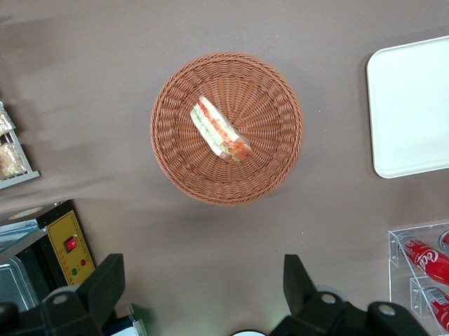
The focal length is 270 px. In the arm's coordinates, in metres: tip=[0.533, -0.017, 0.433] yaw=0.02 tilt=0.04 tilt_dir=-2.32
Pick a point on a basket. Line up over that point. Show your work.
Basket: at (270, 150)
Spot straight below the gripper: (225, 157)
Error right in the image ≈ 0.095 m
Error up in the image ≈ 0.014 m
Image right, in the arm's axes = (cos(yaw), sin(yaw)) = (cos(0.02), sin(0.02)) = (1.000, 0.020)
Image up, in the arm's axes = (-sin(yaw), cos(yaw)) = (-0.020, 1.000)
Move = error right × image right + error up × image up = 0.095 × (1.000, 0.020) + 0.014 × (-0.020, 1.000) = (0.095, 0.016) m
Target = tip + move = (0.533, -0.017) + (0.095, 0.016) = (0.628, -0.001) m
Length of the move = √(0.095² + 0.016²) = 0.096 m
Lined up already (within 0.02 m)? 0.096 ≥ 0.02, so no
